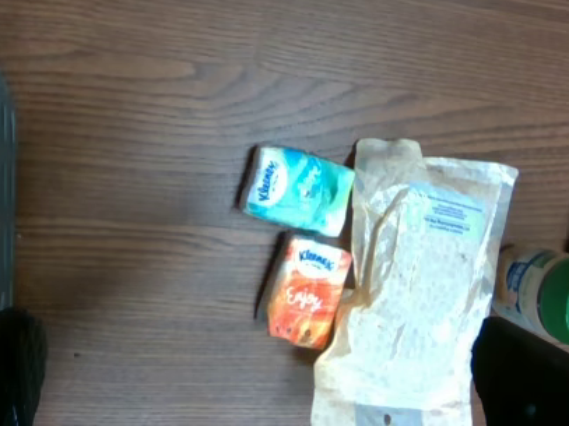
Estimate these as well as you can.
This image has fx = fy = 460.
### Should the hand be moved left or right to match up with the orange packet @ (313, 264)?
Right.

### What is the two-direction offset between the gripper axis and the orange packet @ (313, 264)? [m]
You'd move 0.044 meters right and 0.134 meters down.

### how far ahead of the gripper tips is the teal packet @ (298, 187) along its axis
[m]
It's 0.222 meters.

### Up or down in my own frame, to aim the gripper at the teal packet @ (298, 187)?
Shift down.

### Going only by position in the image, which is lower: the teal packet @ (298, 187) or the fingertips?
The fingertips are lower in the image.

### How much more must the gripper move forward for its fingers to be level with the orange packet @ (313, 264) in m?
Something like 0.202 meters.

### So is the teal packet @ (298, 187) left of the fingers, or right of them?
right

